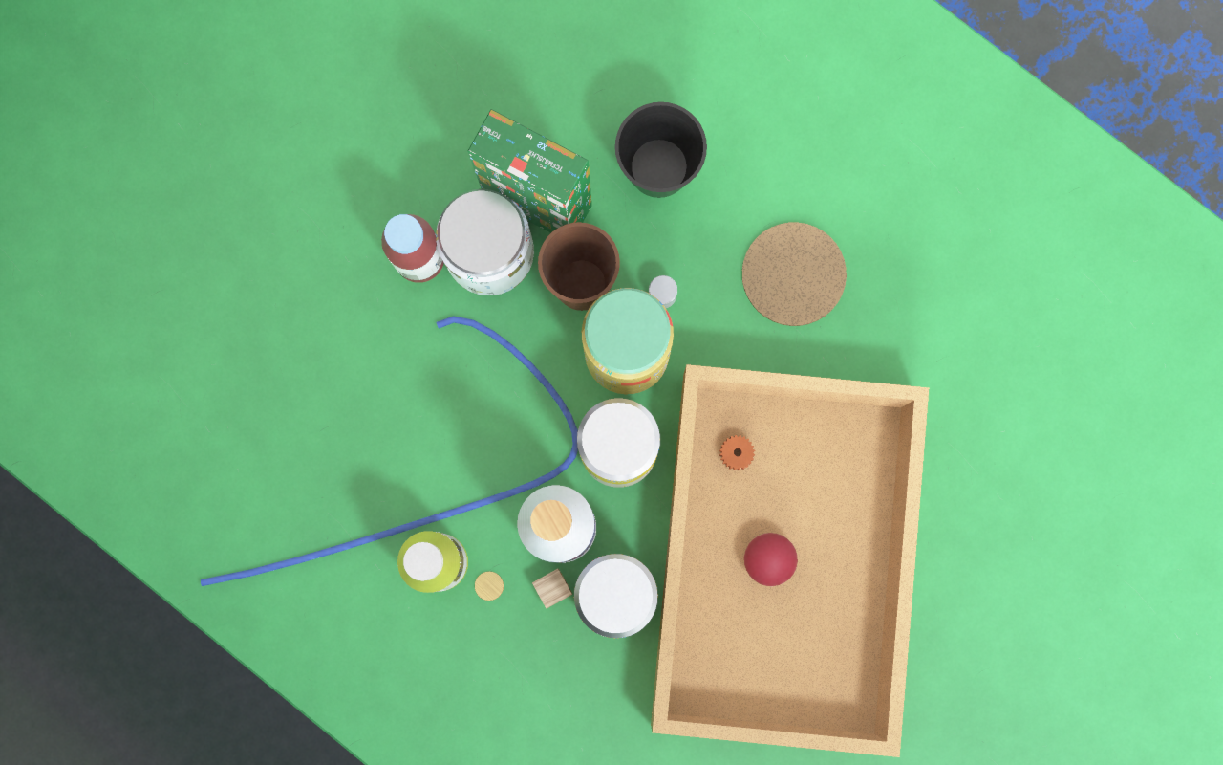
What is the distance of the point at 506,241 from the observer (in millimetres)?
1499

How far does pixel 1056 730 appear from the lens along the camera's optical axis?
5.100ft

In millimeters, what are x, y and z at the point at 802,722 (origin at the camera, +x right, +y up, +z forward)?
(161, -287, 1553)

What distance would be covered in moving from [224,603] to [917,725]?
59.9 centimetres

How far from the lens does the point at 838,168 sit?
160.4 cm

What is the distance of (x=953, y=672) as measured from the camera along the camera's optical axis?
1.560m

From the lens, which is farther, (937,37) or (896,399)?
(937,37)

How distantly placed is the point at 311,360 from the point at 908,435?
51.3 centimetres

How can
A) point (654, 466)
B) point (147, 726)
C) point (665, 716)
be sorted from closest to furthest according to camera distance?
point (665, 716), point (654, 466), point (147, 726)

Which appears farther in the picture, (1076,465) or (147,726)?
(147,726)

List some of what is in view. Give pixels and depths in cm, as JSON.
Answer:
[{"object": "jar", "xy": [485, 242], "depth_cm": 149.9}, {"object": "bottle", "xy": [556, 524], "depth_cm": 134.4}]

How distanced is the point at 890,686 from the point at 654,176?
478 mm

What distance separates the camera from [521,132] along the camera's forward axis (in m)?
1.425

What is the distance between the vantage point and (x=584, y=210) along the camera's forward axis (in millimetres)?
1566

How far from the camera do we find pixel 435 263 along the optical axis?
5.099ft

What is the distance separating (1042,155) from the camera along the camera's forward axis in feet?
5.264

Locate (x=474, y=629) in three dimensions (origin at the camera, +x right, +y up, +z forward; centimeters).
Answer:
(-11.7, -21.0, 156.6)

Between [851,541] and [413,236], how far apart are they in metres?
0.453
